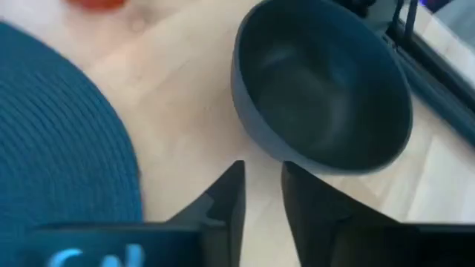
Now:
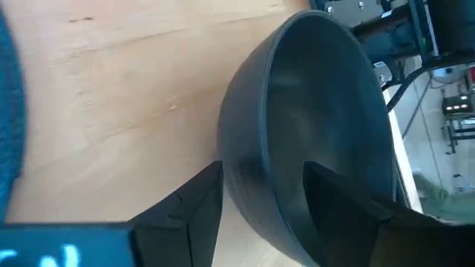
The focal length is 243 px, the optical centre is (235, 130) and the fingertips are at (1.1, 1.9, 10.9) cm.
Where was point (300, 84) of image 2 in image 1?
[293, 52]
